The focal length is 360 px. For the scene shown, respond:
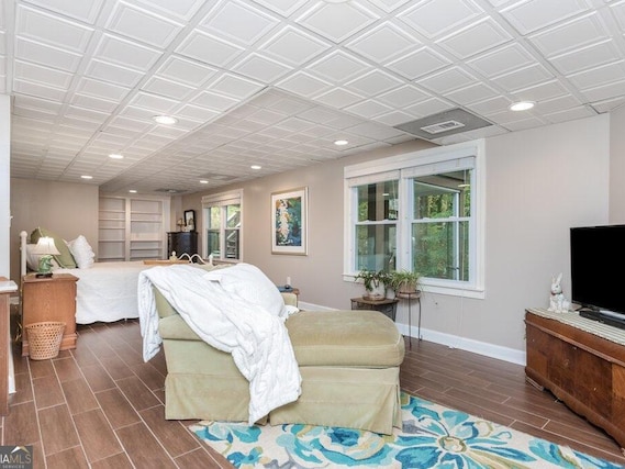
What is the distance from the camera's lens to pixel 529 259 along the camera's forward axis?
3338 mm

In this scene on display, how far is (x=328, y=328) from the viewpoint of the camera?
2.32m

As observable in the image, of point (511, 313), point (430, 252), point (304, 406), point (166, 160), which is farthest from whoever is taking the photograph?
point (166, 160)

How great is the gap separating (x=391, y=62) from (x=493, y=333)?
2.78 metres

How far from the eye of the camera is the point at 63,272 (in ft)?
14.2

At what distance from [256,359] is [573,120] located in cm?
320

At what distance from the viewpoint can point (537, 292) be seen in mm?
3301

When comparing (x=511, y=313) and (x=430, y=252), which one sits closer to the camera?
(x=511, y=313)

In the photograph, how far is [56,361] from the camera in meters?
3.36

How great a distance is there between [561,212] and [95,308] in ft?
17.6

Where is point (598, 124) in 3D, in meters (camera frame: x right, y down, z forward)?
(2.33, -0.90, 2.95)

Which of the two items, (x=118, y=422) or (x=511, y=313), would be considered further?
(x=511, y=313)

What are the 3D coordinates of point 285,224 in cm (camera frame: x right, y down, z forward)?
(-45, -16, 595)

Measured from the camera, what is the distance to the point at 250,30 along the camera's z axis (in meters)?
1.86

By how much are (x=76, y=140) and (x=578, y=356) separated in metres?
4.99

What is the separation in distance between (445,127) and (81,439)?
140 inches

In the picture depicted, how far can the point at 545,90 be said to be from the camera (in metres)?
2.50

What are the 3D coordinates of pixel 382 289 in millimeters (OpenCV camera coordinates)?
(815, 635, 4195)

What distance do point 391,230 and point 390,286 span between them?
743 mm

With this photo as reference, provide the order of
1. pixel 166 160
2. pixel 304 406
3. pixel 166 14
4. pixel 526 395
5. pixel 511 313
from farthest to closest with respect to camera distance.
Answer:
pixel 166 160
pixel 511 313
pixel 526 395
pixel 304 406
pixel 166 14

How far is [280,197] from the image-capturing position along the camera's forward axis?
5.99m

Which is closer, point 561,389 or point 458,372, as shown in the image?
point 561,389

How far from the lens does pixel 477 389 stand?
2771 mm
